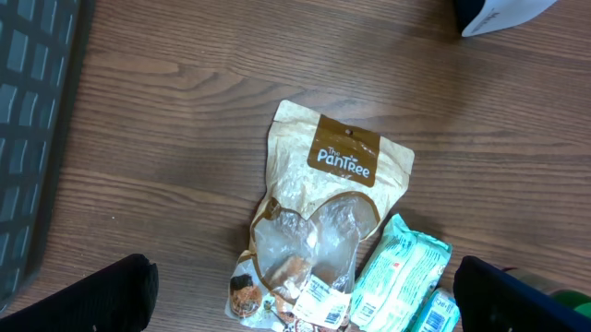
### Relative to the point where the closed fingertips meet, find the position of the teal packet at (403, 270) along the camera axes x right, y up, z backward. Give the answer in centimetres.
[10.8, -7.1, -20.7]

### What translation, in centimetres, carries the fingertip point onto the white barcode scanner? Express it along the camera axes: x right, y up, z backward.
[18.6, 18.1, -19.6]

